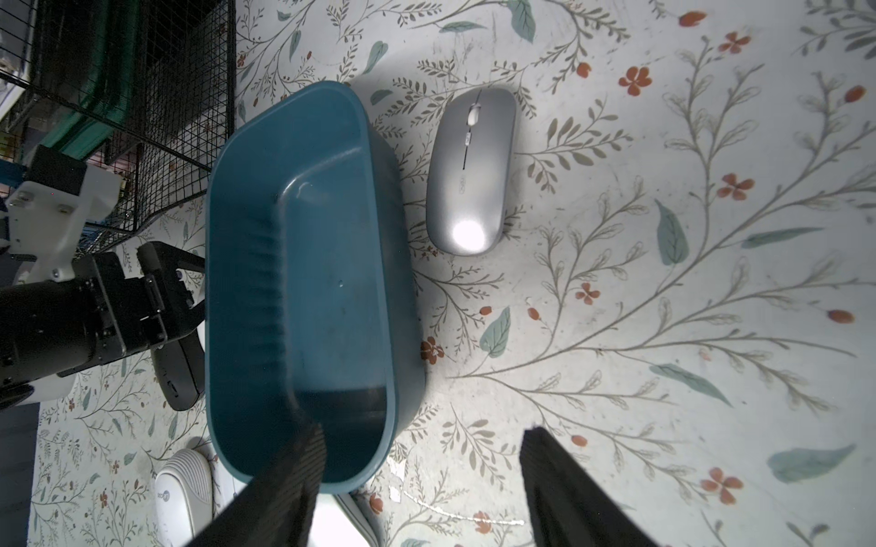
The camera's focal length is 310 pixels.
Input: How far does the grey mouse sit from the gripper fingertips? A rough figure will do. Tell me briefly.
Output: roughly 6 inches
